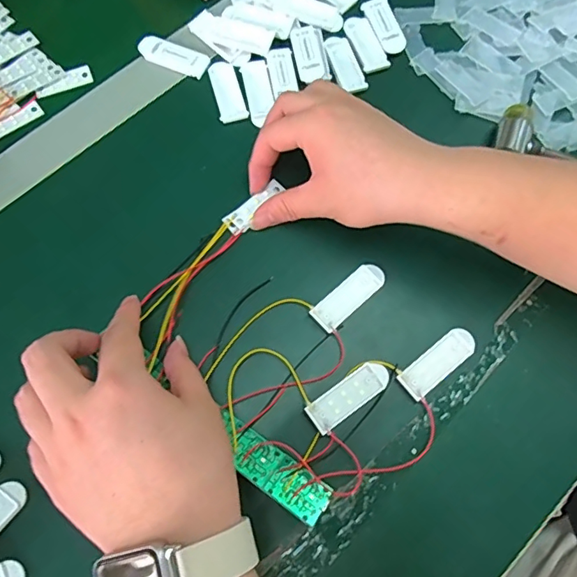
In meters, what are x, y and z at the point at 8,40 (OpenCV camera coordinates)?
(-0.233, -0.206, 0.410)

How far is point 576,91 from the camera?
1.261 feet

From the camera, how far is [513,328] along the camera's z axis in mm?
332

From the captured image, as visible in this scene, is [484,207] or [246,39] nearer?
[484,207]

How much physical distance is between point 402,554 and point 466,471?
63mm

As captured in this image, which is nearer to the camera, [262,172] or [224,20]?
[262,172]

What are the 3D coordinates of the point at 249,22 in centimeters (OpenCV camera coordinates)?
(-3.1, -21.1, 39.2)

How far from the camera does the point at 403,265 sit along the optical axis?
0.340 meters

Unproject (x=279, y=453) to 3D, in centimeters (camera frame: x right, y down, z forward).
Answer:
(-0.6, 10.0, 29.7)

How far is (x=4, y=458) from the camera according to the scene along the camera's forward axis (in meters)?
0.301

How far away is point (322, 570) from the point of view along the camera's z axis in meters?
0.285

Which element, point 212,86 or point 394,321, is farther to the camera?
point 212,86

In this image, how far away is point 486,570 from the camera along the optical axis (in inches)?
11.12

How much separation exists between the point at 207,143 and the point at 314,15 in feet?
0.483

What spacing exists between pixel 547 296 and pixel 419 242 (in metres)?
0.094

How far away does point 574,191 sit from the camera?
270 millimetres

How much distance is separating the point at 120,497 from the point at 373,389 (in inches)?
6.33

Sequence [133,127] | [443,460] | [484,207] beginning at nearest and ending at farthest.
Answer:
[484,207] → [443,460] → [133,127]

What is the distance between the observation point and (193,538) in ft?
0.726

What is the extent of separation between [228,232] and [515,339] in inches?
8.24

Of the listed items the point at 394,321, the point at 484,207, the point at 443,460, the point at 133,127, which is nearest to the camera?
the point at 484,207

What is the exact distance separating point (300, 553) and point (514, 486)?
13.6 centimetres

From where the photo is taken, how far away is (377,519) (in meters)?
0.293
